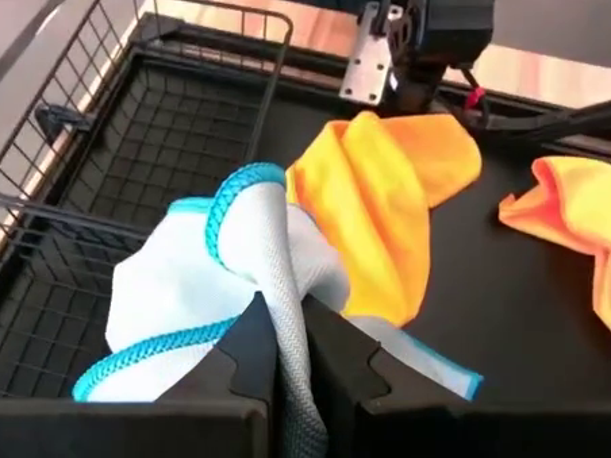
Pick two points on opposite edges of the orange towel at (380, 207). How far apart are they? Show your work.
Actual span ~ 16.3 cm
Edge pixels: (291, 167), (429, 229)
Span in the image = sqrt((429 - 291)**2 + (229 - 167)**2) = 151 px
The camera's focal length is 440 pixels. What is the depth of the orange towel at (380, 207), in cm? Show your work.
Distance = focal length * actual span / span in the image = 440 * 16.3 / 151 = 47.5 cm
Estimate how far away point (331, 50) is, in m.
0.59
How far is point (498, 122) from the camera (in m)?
0.52
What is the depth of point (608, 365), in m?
0.42
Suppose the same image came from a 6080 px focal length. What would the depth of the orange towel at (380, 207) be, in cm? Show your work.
Distance = focal length * actual span / span in the image = 6080 * 16.3 / 151 = 656.3 cm
